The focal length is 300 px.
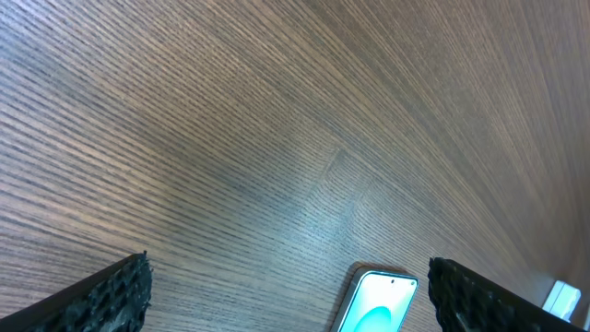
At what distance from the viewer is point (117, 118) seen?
116 millimetres

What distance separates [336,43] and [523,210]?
323 mm

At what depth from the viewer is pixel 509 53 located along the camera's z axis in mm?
252

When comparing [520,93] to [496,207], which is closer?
[520,93]

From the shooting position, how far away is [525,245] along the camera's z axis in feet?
1.221

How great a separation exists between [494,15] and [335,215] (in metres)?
0.201

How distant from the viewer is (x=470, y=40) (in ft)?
0.723

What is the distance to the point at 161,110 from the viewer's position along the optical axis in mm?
124

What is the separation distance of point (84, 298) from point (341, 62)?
15.1 cm

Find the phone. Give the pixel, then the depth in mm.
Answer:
(378, 302), 219 mm

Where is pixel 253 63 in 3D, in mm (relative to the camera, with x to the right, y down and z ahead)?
(-19, -49, 140)

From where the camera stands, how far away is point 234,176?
0.147m

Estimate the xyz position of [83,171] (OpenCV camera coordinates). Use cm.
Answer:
(-8.2, 0.2, 11.4)

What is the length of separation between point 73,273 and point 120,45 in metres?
0.092

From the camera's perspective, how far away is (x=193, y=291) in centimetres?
14.8

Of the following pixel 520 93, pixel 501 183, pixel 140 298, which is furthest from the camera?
pixel 501 183

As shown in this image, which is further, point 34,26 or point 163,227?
point 163,227

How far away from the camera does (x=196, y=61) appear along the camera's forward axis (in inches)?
4.99
